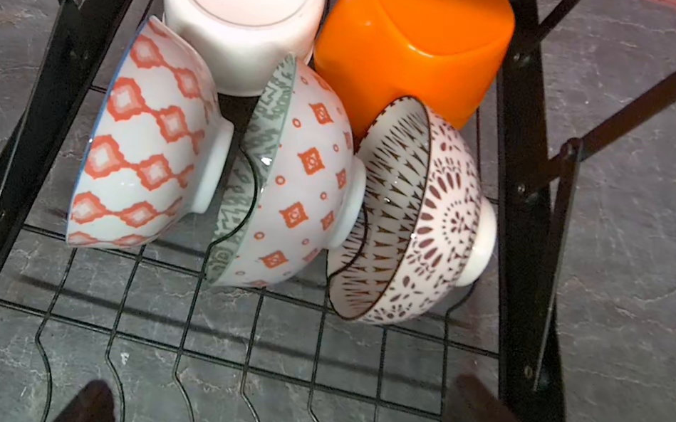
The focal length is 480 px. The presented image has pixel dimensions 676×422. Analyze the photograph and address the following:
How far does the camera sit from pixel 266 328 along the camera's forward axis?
0.289 meters

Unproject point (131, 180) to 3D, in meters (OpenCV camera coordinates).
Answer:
(-0.087, -0.012, 0.192)

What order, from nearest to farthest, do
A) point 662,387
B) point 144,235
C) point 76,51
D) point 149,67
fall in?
1. point 149,67
2. point 144,235
3. point 76,51
4. point 662,387

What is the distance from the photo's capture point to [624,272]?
370 millimetres

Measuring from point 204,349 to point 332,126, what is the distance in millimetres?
145

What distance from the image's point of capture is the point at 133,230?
8.22 inches

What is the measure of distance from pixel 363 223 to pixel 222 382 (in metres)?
0.117

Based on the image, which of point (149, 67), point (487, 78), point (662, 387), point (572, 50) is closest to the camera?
point (149, 67)

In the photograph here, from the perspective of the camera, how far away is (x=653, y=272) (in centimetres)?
37.6

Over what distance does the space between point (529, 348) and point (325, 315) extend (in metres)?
0.107

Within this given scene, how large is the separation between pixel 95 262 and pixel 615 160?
15.11 inches

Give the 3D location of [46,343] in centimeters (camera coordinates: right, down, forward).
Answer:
(-15.9, 6.6, 25.5)

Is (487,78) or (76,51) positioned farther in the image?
(487,78)

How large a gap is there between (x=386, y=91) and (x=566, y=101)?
0.680 feet

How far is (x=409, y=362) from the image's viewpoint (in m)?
0.305

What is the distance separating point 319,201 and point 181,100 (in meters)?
0.073

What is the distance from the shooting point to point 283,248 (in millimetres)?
209

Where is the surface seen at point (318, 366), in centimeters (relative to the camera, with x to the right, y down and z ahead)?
(-1.4, 8.0, 29.0)

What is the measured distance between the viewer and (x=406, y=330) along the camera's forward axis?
0.291 m

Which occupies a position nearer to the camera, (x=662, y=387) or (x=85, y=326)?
(x=85, y=326)

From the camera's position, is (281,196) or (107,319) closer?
(281,196)

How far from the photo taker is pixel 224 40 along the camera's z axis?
25.7 cm

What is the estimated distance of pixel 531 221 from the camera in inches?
11.59
